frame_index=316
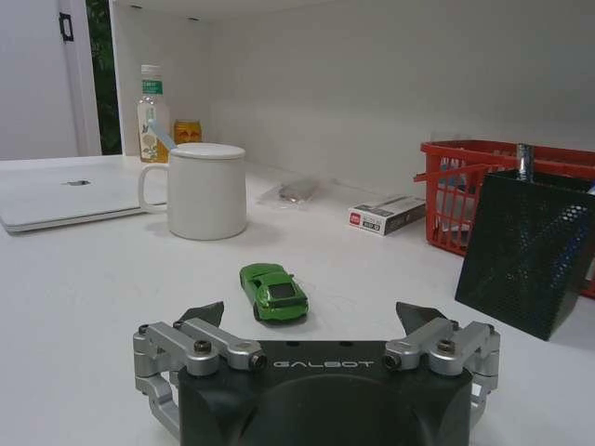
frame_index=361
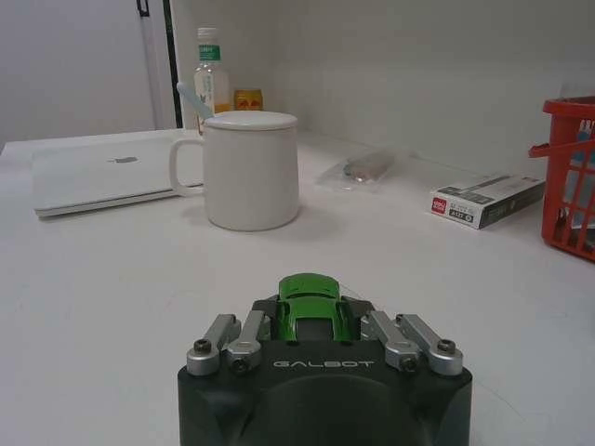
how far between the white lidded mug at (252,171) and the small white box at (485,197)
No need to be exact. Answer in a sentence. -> A straight line from the white lidded mug at (252,171) to the small white box at (485,197) would be 23 cm long.
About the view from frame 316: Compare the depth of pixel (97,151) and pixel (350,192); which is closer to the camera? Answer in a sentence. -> Between pixel (97,151) and pixel (350,192), the lens is nearest to pixel (350,192).
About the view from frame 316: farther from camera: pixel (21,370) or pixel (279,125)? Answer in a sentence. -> Of the pair pixel (21,370) and pixel (279,125), the one farther out is pixel (279,125).
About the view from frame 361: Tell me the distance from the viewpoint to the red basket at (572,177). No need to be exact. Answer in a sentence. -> The z-distance from the camera to the red basket at (572,177) is 27 cm.
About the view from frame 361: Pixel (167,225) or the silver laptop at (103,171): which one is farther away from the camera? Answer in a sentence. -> Comparing how far pixel (167,225) and the silver laptop at (103,171) are from the camera, the farther is the silver laptop at (103,171).
